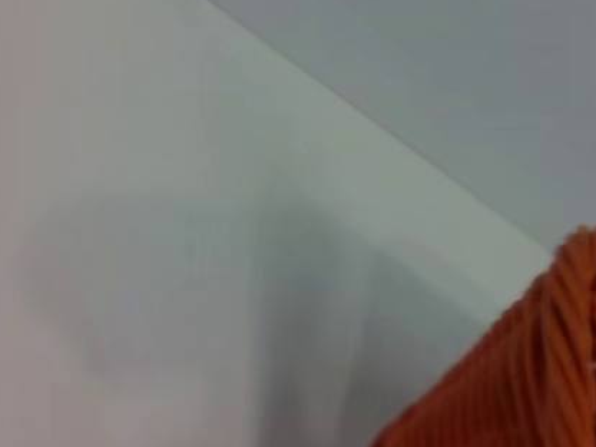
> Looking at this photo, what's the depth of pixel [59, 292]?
It's about 23.9 centimetres away.
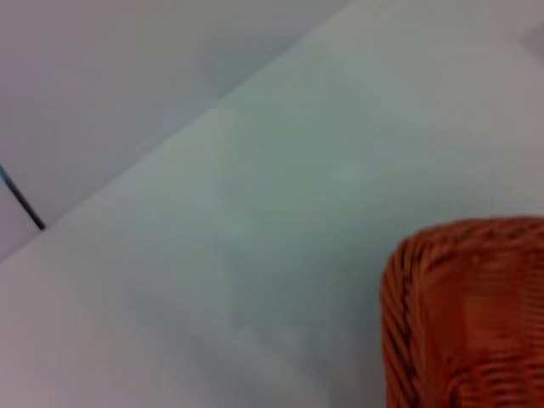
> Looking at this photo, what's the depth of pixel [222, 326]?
It's about 29.0 centimetres away.
